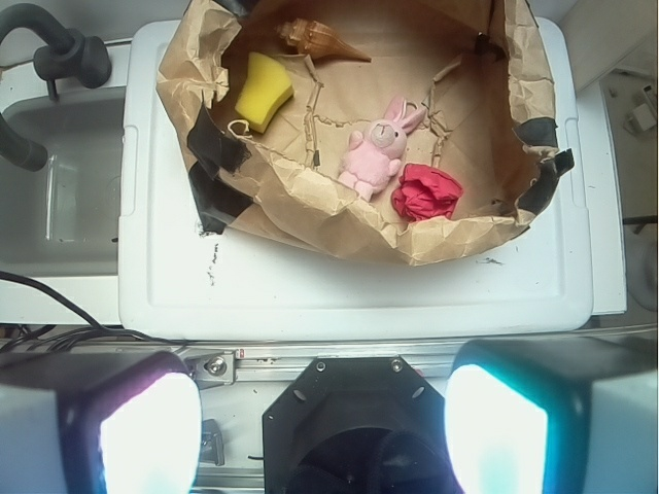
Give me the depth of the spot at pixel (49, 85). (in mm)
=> About 315 millimetres.
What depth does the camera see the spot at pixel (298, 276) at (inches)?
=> About 11.5 inches.
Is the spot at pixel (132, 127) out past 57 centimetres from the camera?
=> No.
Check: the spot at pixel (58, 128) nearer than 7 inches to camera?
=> No.
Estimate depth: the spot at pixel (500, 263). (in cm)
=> About 28.8 centimetres.
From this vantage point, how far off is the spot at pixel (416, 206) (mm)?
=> About 255 millimetres.
